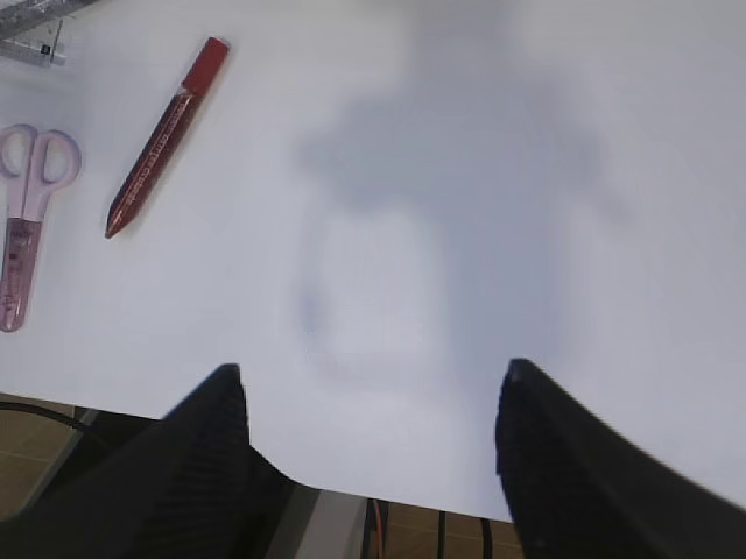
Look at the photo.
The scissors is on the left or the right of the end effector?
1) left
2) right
1
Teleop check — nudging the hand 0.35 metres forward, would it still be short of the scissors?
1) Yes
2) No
2
